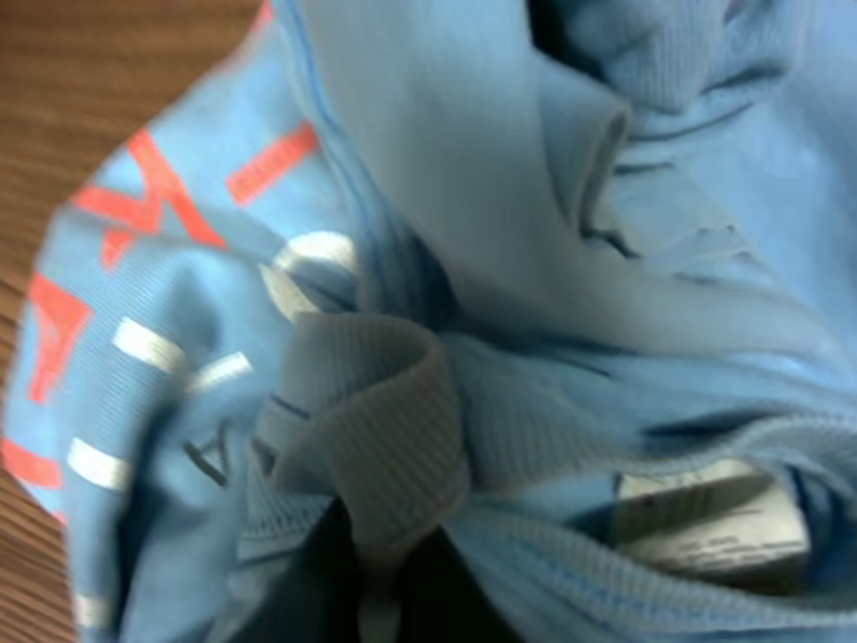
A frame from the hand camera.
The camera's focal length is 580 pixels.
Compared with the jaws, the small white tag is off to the right.
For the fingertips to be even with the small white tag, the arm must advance 0.8 cm.
